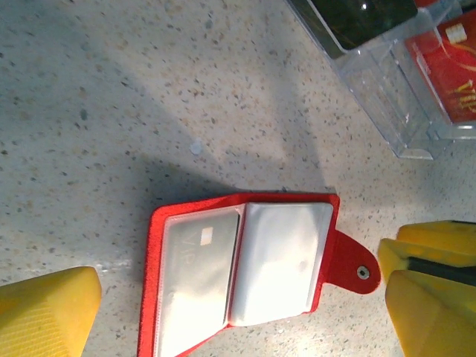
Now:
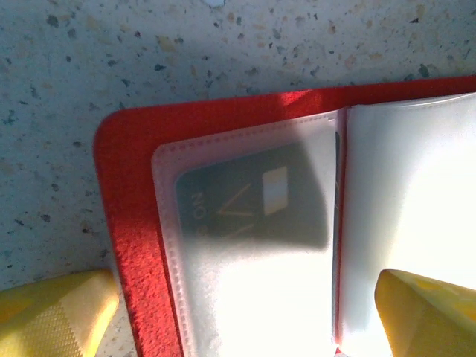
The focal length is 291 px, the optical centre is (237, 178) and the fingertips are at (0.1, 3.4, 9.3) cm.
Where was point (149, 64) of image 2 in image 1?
[163, 174]
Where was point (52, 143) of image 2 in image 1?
[111, 201]
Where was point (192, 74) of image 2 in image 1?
[180, 179]
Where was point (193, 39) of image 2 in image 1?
[184, 166]
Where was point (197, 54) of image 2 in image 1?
[184, 172]
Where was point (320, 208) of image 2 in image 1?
[224, 245]
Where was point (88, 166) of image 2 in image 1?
[124, 214]
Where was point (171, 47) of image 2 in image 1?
[174, 168]
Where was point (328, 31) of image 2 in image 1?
[242, 168]
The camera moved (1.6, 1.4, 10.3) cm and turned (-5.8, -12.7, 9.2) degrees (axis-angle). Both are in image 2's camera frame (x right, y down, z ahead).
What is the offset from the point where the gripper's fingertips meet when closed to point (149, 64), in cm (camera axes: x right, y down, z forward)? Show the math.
In image 1: (163, 174)
Lens distortion: small
Without the rotation = (163, 174) rotated by (5.8, 12.7, -9.2) degrees = (227, 151)
Parallax in y = 151 − 64 = 87 px
Pixels from centre = 151 − 178 = -27 px
Depth = (focal length × move down − pixels from centre × move ahead) ÷ parallax = (291 × 1.4 − (-27) × 10.3) ÷ 87 = (407.4 − (-278.1)) ÷ 87 = 685.5 ÷ 87 = 7.9 cm
Right of the camera = (x − centre x) × depth ÷ focal length = (149 − 237) × 7.9 ÷ 291 = -2.4 cm
Down from the camera = (y − centre y) × depth ÷ focal length = (64 − 178) × 7.9 ÷ 291 = -3.1 cm
Offset = (right, down, depth) − fingertips = (-2.4, -3.1, 7.9) − (0.1, 3.4, 9.3) = (-2.5, -6.5, -1.4) cm
Is that point where the fingertips would close? no
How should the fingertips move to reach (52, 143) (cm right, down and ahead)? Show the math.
In image 1: (111, 201)
Lens distortion: small
Without the rotation = (111, 201) rotated by (5.8, 12.7, -9.2) degrees = (185, 184)
Parallax in x = 185 − 52 = 133 px
Pixels from centre = 185 − 237 = -52 px
Depth = (focal length × move right − pixels from centre × move ahead) ÷ parallax = (291 × 1.6 − (-52) × 10.3) ÷ 133 = (465.6 − (-535.6)) ÷ 133 = 1001.2 ÷ 133 = 7.5 cm
Right of the camera = (x − centre x) × depth ÷ focal length = (52 − 237) × 7.5 ÷ 291 = -4.8 cm
Down from the camera = (y − centre y) × depth ÷ focal length = (143 − 178) × 7.5 ÷ 291 = -0.9 cm
Offset = (right, down, depth) − fingertips = (-4.8, -0.9, 7.5) − (0.1, 3.4, 9.3) = (-4.9, -4.3, -1.8) cm
Is that point where the fingertips would close? no
